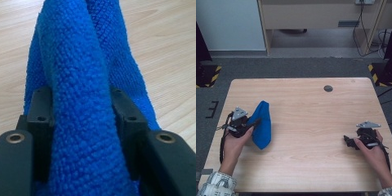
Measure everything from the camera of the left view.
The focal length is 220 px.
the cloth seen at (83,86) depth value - 8 cm
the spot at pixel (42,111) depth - 8 cm
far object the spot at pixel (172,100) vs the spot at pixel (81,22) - The spot at pixel (172,100)
